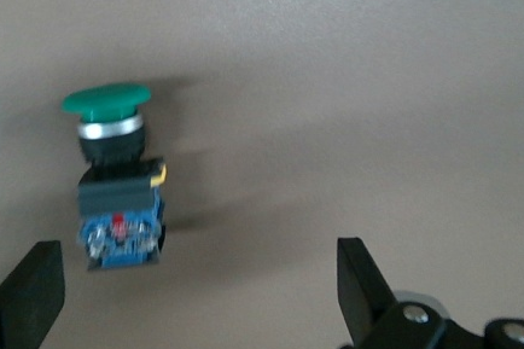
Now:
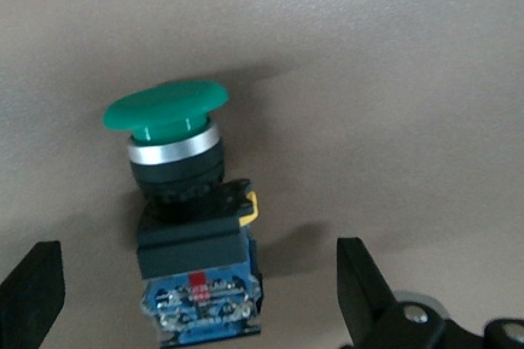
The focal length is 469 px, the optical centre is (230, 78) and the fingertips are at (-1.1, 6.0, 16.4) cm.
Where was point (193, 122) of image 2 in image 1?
[125, 111]
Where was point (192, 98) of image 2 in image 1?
[126, 94]
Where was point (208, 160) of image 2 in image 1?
[133, 138]
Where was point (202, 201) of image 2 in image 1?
[125, 166]
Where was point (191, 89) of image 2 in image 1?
[126, 89]
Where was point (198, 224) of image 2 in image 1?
[121, 180]
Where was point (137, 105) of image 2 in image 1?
[87, 96]
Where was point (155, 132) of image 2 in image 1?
[97, 115]
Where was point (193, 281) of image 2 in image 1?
[115, 222]
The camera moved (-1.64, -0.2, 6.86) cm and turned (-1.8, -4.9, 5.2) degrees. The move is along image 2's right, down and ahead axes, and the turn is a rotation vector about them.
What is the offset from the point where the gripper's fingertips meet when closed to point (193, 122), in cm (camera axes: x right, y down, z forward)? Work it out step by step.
Match in image 1: (125, 111)
Lens distortion: small
With the camera's turn undone = (125, 111) rotated by (1.8, 4.9, -5.2) degrees = (169, 103)
Disparity in x = 169 - 193 = -24 px
Pixels from centre = 169 - 230 = -61 px
Depth = (focal length * move right - pixels from centre * move ahead) / disparity = (469 * (-1.64) - (-61) * 6.86) / (-24) = (-769.16 - (-418.46)) / (-24) = -350.7 / (-24) = 14.6 cm
Right of the camera = (x - centre x) * depth / focal length = (193 - 230) * 14.6 / 469 = -1.2 cm
Down from the camera = (y - centre y) * depth / focal length = (122 - 78) * 14.6 / 469 = 1.4 cm
Offset = (right, down, depth) - fingertips = (-1.2, 1.4, 14.6) - (-1.1, 6.0, 16.4) = (-0.1, -4.6, -1.8) cm
Between the fingers? no
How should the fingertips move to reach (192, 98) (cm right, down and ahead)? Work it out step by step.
Match in image 1: (126, 94)
Lens distortion: small
With the camera's turn undone = (126, 94) rotated by (1.8, 4.9, -5.2) degrees = (169, 87)
Disparity in x = 169 - 192 = -23 px
Pixels from centre = 169 - 230 = -61 px
Depth = (focal length * move right - pixels from centre * move ahead) / disparity = (469 * (-1.64) - (-61) * 6.86) / (-23) = (-769.16 - (-418.46)) / (-23) = -350.7 / (-23) = 15.2 cm
Right of the camera = (x - centre x) * depth / focal length = (192 - 230) * 15.2 / 469 = -1.2 cm
Down from the camera = (y - centre y) * depth / focal length = (98 - 78) * 15.2 / 469 = 0.6 cm
Offset = (right, down, depth) - fingertips = (-1.2, 0.6, 15.2) - (-1.1, 6.0, 16.4) = (-0.1, -5.4, -1.2) cm
Between the fingers? no
